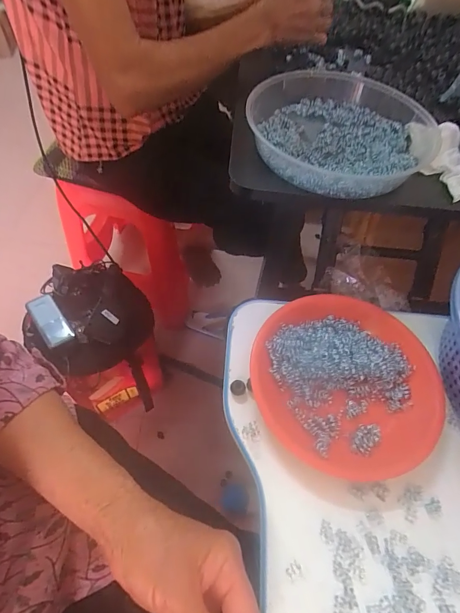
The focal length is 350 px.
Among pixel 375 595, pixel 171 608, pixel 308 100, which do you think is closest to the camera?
pixel 171 608

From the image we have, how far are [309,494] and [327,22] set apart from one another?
0.694m

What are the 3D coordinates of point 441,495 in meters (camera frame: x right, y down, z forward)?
(0.197, 0.176, 0.329)

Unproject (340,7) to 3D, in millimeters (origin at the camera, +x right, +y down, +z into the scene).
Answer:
(224, -611, 721)

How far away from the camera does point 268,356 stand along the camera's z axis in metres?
0.379

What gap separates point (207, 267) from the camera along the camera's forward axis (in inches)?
38.96

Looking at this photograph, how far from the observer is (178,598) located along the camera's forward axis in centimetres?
22.4

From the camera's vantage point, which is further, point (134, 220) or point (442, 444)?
point (134, 220)

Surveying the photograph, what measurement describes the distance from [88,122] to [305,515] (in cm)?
67.1

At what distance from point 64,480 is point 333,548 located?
230 mm

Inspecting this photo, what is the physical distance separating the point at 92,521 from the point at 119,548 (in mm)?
36

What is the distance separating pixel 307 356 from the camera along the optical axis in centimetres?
36.9

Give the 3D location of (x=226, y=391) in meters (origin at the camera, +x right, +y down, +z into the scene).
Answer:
(-0.004, 0.090, 0.376)

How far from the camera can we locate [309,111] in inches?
19.77

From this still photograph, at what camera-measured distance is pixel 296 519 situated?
1.025ft

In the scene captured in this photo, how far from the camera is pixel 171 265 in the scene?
991 millimetres

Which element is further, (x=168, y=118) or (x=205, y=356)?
(x=205, y=356)

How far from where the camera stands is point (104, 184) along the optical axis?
71.7 centimetres

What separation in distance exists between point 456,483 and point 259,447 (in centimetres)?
19.1

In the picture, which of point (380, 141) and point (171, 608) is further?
point (380, 141)

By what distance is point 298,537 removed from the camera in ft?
1.002

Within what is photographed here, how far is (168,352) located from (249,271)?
35.7 centimetres

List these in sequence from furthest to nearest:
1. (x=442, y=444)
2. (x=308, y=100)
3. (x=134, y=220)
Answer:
(x=134, y=220) → (x=308, y=100) → (x=442, y=444)
